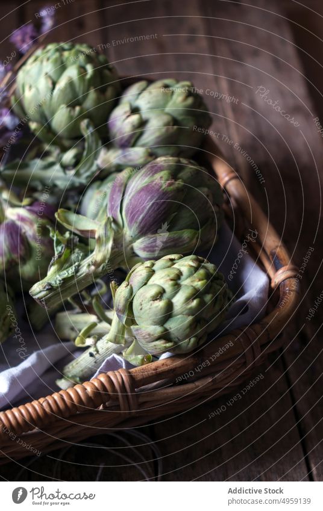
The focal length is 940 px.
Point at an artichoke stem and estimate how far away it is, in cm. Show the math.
Position in the image: (73, 282)
Edges: (34, 299), (122, 257)
Apparent size = sqrt((122 - 34)^2 + (299 - 257)^2) = 98 px
Real size: about 7.4 cm
Distance = focal length * real size / apparent size = 940 * 7.4 / 98 = 71.0 cm
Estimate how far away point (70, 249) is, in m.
0.720
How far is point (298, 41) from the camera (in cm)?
101.0
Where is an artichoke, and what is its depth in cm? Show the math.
Position in the image: (140, 223)
Edges: (29, 292), (214, 178)
Apparent size = sqrt((214 - 29)^2 + (292 - 178)^2) = 217 px
Real size: about 16.5 cm
Distance = focal length * real size / apparent size = 940 * 16.5 / 217 = 71.5 cm
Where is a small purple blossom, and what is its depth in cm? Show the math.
Position in the image: (24, 37)
Edges: (16, 47), (33, 25)
Apparent size = sqrt((33 - 16)^2 + (47 - 25)^2) = 28 px
Real size: about 2.7 cm
Distance = focal length * real size / apparent size = 940 * 2.7 / 28 = 90.6 cm
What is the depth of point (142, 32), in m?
1.006
